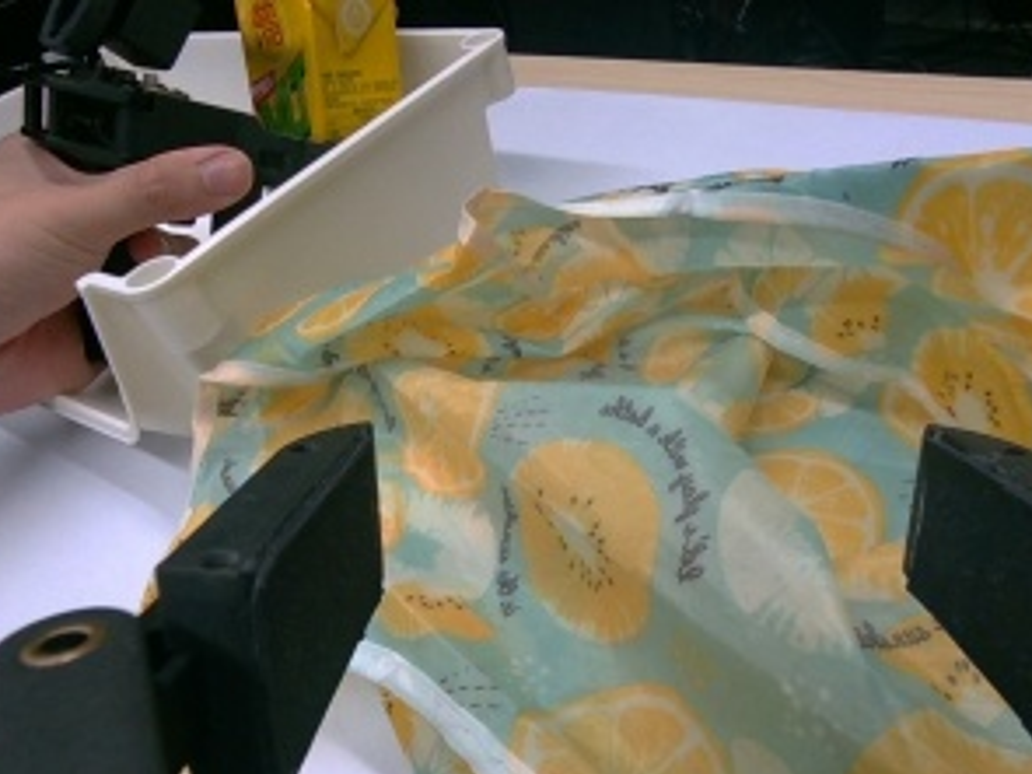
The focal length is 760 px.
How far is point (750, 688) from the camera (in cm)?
14.1
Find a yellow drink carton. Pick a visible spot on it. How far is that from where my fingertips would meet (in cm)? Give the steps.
Where the fingertips would meet: at (636, 464), depth: about 11.2 cm
Yellow drink carton: at (316, 43), depth: about 31.2 cm
Ahead = object depth - fingertip depth = 31.2 - 11.2 = 20.0 cm
Right of the fingertips: about -11.6 cm
Down from the fingertips: about -16.1 cm
Total distance = sqrt(ahead^2 + right^2 + down^2) = sqrt(20.0^2 + (-11.6)^2 + (-16.1)^2) = 28.2 cm
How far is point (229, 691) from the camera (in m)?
0.067
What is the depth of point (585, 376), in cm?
25.7
